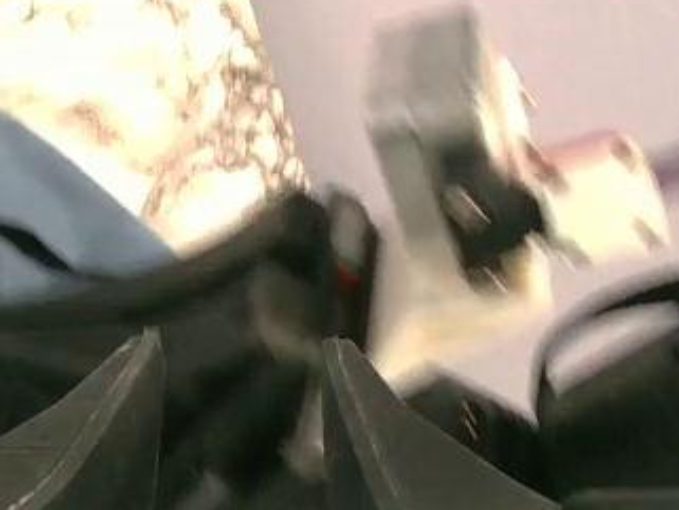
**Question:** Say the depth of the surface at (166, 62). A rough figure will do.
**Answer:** 49 cm

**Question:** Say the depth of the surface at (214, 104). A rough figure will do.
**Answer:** 53 cm

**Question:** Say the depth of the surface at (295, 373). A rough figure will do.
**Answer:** 18 cm

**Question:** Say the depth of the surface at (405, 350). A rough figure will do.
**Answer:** 18 cm

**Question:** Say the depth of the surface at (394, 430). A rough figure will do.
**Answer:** 10 cm

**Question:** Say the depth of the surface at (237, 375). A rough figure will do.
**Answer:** 19 cm

